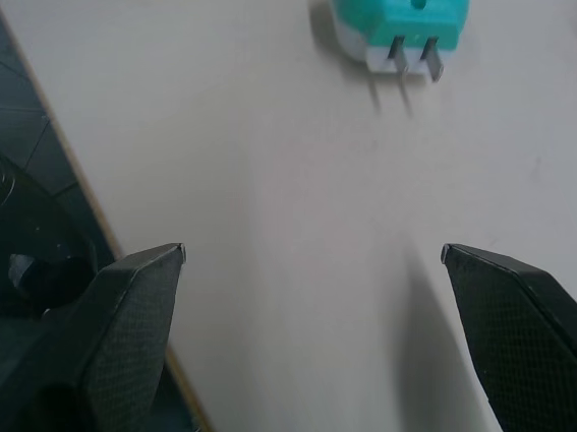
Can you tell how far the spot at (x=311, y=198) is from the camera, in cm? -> approx. 12.4 cm
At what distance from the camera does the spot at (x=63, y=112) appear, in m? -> approx. 0.133 m
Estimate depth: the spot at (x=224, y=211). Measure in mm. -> approx. 119 mm
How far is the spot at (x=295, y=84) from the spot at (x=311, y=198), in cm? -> approx. 4.8 cm
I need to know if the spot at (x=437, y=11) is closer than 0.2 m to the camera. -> yes
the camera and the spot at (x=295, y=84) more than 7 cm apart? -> yes
